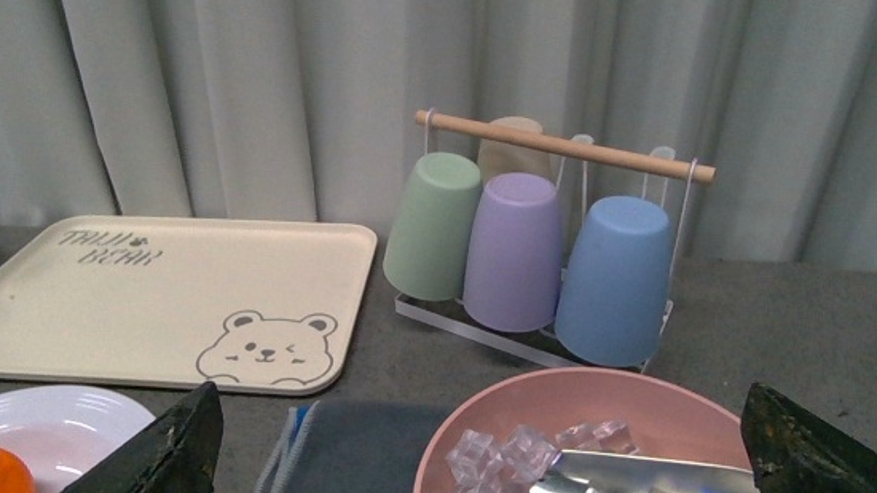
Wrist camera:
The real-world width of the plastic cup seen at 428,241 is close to 63 mm.
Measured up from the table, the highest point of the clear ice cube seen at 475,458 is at 84 mm.
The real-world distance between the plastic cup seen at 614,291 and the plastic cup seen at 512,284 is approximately 76 mm.
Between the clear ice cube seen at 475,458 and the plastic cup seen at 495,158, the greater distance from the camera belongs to the plastic cup.
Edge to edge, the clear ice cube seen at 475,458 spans 30 mm.
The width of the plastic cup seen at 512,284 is 67 mm.
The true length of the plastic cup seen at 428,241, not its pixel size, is 121 mm.
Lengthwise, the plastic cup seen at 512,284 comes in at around 122 mm.
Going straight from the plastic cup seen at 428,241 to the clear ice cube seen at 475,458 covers 197 mm.
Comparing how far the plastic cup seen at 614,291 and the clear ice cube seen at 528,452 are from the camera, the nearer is the clear ice cube.
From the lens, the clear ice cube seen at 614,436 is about 371 mm away.
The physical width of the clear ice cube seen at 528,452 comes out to 27 mm.
